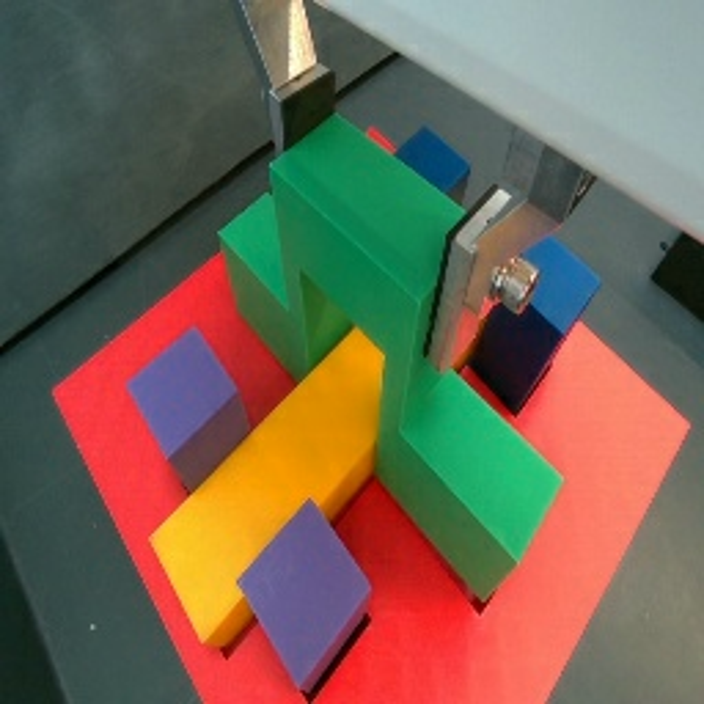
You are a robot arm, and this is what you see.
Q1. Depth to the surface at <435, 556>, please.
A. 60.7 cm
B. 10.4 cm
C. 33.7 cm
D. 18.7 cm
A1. D. 18.7 cm

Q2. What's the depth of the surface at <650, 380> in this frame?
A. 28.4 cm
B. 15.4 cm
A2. A. 28.4 cm

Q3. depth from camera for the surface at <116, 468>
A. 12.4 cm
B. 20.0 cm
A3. B. 20.0 cm

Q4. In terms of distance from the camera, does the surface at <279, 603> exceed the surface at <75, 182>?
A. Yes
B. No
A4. B. No

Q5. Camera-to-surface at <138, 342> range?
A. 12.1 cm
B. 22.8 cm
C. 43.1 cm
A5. B. 22.8 cm

